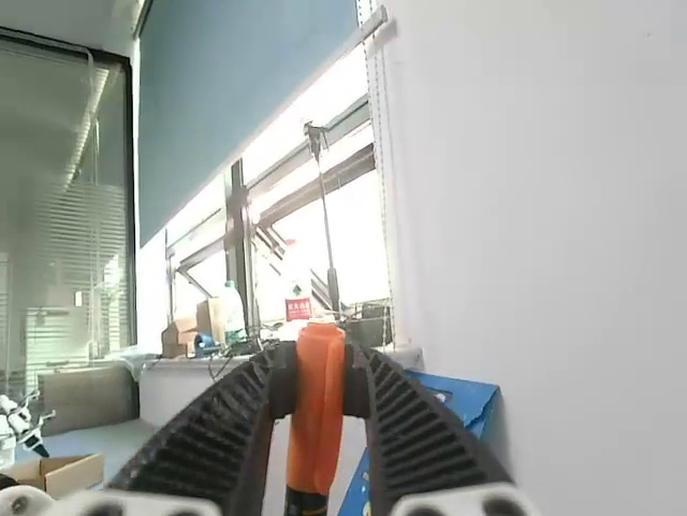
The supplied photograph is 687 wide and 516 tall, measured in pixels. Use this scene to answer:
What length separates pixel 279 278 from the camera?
4.229 ft

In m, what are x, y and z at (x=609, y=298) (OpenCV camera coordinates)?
(0.273, 0.046, 0.494)

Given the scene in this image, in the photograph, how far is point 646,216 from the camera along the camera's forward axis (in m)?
0.46

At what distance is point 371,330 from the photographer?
0.90 metres

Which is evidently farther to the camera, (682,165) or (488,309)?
(488,309)

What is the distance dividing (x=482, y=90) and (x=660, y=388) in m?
0.39

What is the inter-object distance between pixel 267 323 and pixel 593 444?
96.3cm

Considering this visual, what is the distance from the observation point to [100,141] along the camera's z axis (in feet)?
7.88

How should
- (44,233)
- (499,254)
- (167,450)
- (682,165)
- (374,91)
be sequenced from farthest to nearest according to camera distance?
(44,233) > (374,91) > (499,254) > (682,165) > (167,450)

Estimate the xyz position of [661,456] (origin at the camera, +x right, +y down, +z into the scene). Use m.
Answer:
(0.302, 0.189, 0.452)

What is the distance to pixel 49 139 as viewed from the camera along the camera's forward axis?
2303 millimetres

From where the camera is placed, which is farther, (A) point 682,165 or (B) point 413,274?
(B) point 413,274

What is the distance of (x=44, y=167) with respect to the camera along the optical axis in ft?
7.43

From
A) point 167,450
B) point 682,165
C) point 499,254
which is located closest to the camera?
point 167,450

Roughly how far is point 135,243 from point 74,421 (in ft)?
2.73

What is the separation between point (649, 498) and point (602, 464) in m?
0.05

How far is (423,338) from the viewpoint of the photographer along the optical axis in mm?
717

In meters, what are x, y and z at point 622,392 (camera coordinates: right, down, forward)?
(0.280, 0.138, 0.483)

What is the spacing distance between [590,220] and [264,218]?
0.99m

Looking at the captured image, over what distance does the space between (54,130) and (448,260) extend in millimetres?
2296

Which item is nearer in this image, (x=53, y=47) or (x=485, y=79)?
(x=485, y=79)

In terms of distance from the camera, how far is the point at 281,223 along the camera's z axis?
4.199ft

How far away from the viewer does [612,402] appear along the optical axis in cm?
49.0
